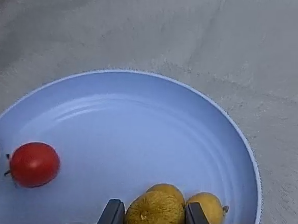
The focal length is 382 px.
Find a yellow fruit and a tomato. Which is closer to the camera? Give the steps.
Yellow fruit: at (154, 221), depth ~ 12.7 cm
Tomato: at (33, 163), depth ~ 24.3 cm
Compare the depths: 12.7 < 24.3
Closer: yellow fruit
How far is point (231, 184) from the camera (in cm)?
24.1
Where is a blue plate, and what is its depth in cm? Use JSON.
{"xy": [239, 136], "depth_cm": 25.0}
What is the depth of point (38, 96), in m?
0.28
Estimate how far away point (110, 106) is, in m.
0.29
